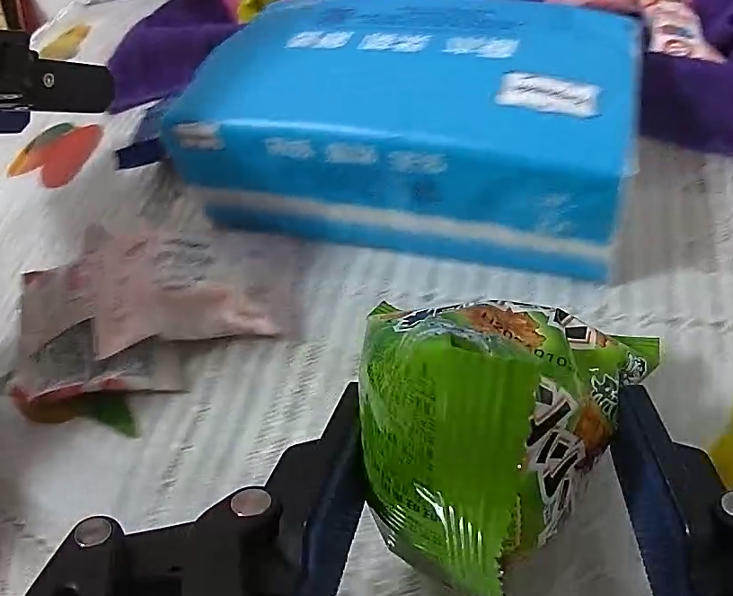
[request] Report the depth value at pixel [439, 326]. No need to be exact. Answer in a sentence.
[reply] Pixel [439, 326] sits about 89 millimetres away.
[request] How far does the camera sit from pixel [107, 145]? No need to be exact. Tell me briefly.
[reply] Close to 280 millimetres.
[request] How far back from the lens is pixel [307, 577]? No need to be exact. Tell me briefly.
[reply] Close to 70 millimetres.
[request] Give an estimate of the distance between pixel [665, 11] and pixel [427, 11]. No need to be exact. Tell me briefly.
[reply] Somewhere around 131 millimetres.
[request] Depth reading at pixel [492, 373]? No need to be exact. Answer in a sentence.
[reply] It's 73 millimetres away.
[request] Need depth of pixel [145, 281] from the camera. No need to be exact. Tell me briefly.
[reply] Roughly 176 millimetres from the viewpoint.
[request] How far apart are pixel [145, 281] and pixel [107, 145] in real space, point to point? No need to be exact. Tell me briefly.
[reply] About 149 millimetres, straight-line.
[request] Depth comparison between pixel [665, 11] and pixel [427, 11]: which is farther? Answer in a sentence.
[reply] The more distant is pixel [665, 11].
